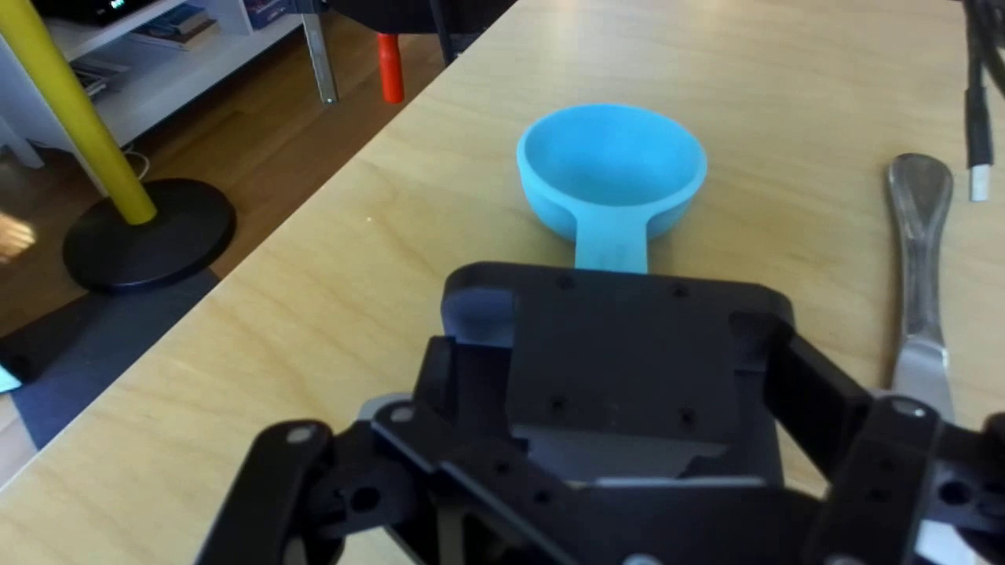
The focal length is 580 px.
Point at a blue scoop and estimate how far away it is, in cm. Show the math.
Location: (612, 163)
Edges: (526, 131), (672, 224)
Span in the image = sqrt((672 - 526)**2 + (224 - 131)**2) = 173 px
Actual span ~ 6.6 cm
Depth = focal length * actual span / span in the image = 580 * 6.6 / 173 = 22.1 cm
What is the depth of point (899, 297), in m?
0.214
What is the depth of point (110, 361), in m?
1.068
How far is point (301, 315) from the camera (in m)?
0.207
